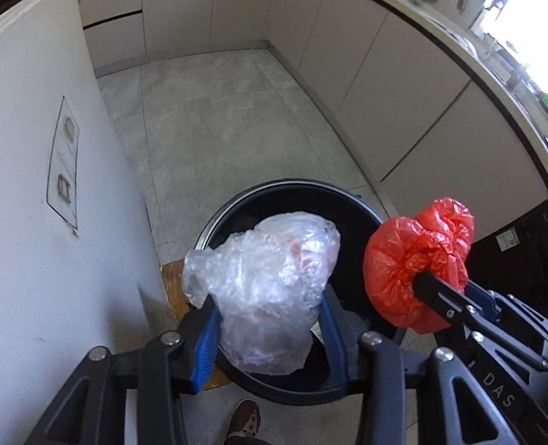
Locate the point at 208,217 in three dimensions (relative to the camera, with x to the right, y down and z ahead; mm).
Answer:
(-256, -20, 962)

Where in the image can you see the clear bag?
[269,275]

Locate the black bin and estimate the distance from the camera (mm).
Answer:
[211,230], 235 mm

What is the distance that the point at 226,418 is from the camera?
663 millimetres

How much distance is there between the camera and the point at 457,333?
0.095 m

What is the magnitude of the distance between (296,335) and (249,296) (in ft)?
0.086

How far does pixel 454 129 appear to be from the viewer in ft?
2.133

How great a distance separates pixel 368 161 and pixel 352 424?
117.4cm

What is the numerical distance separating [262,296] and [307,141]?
49.00 inches

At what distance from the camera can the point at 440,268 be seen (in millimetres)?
129

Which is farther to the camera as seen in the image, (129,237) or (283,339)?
(129,237)

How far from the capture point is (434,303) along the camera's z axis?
0.390 ft

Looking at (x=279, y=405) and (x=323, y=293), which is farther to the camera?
(x=279, y=405)

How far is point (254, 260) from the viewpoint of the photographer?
101 mm

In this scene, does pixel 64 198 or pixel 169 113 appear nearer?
pixel 64 198

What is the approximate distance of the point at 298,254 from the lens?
0.100 metres

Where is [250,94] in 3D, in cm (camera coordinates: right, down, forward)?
(-13.1, -73.9, 131.6)

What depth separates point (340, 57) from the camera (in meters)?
1.001

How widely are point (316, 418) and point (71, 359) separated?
2.978 ft
